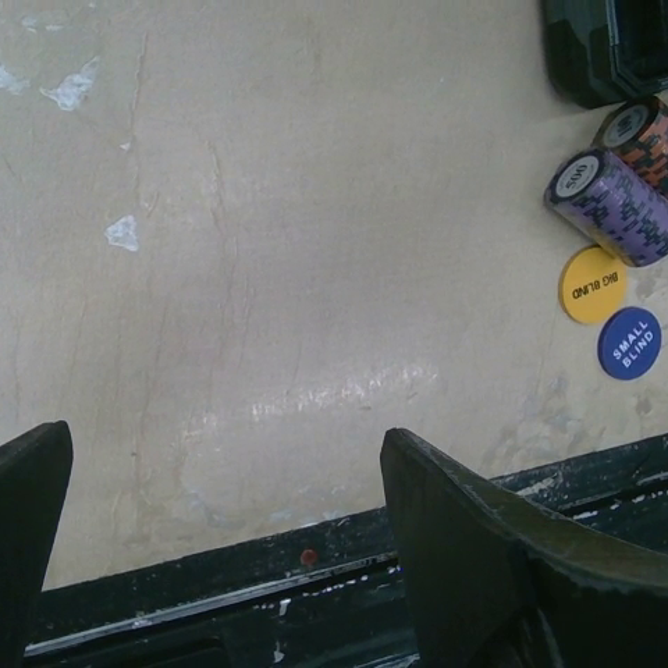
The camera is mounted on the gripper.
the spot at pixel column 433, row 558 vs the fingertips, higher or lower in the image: lower
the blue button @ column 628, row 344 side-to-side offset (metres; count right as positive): 0.249
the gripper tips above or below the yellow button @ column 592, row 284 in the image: below
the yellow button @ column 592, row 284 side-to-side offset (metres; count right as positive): 0.217
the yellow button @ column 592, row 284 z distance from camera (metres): 0.372
